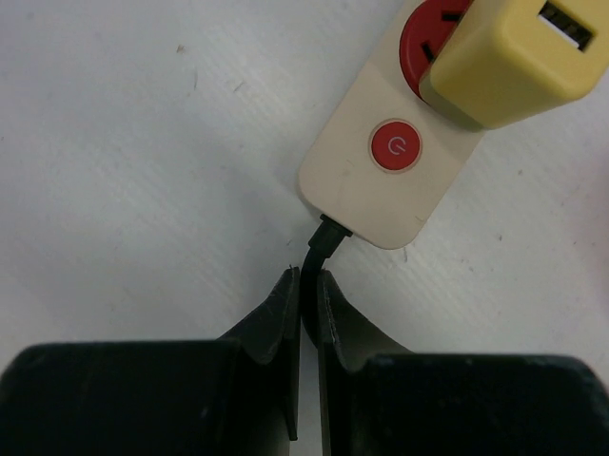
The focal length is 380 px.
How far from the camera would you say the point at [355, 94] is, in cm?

The camera is 12.8 cm from the point at [355, 94].

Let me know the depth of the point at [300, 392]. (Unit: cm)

15.5 cm, roughly.

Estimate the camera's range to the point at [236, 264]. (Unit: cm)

The camera is 14.8 cm from the point at [236, 264].

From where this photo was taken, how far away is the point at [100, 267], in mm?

145 mm or so.

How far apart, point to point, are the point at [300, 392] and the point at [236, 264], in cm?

Best guess: 6.0 cm.

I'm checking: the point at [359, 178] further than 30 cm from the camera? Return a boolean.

False

